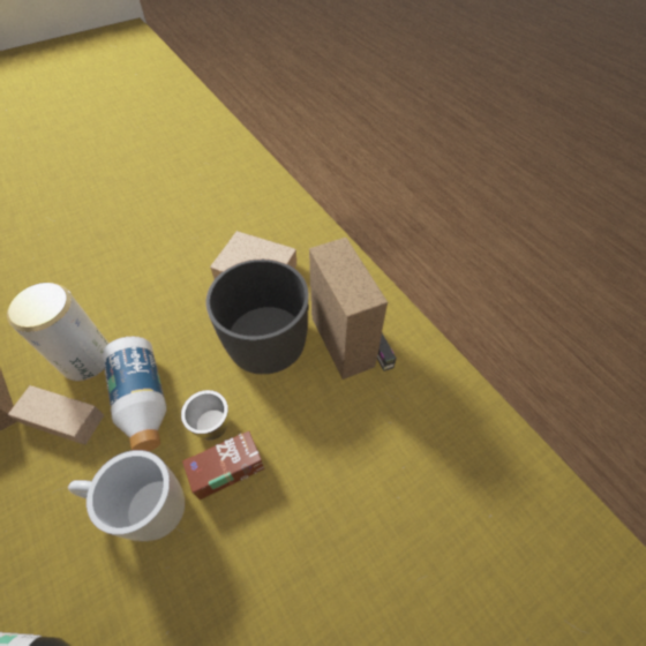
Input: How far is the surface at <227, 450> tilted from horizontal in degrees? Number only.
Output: 0
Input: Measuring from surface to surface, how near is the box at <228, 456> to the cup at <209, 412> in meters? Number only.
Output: 0.015
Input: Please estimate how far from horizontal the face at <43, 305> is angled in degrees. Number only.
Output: 0
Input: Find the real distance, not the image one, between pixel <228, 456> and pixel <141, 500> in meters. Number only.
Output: 0.109
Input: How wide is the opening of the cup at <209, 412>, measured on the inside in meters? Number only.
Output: 0.046
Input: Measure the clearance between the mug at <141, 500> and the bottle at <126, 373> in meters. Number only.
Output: 0.023
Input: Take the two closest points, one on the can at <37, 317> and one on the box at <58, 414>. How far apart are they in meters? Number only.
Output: 0.028
